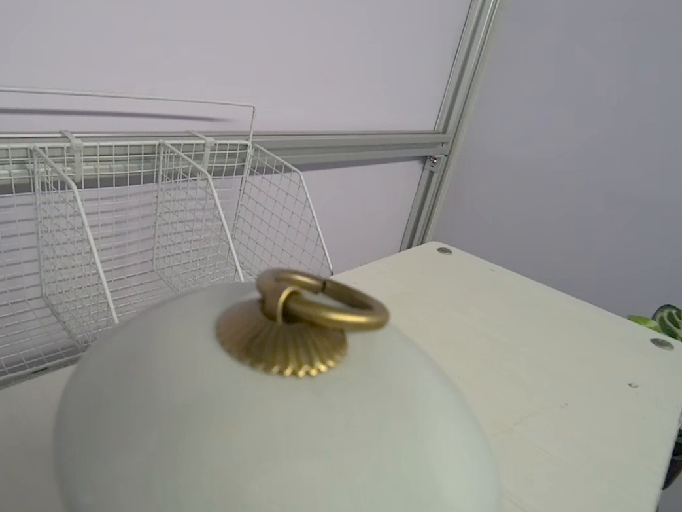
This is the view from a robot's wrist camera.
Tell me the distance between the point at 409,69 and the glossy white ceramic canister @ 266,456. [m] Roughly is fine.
0.68 m
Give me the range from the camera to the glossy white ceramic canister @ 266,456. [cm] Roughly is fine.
5 cm
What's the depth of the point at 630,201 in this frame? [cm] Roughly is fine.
69 cm
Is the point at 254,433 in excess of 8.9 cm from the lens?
No
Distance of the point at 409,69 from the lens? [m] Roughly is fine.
0.68 m
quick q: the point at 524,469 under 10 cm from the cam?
No
